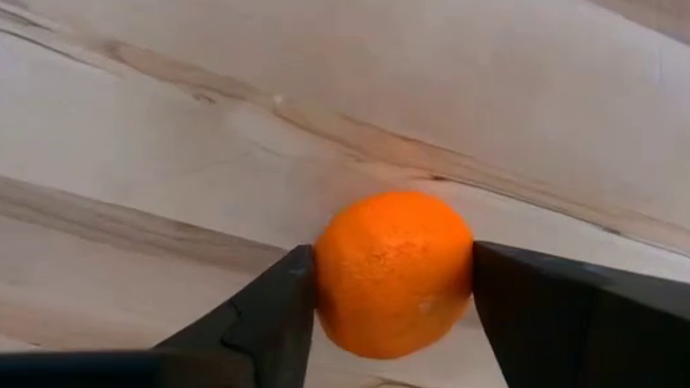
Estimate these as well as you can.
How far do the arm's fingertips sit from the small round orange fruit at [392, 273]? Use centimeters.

1.4 centimeters.

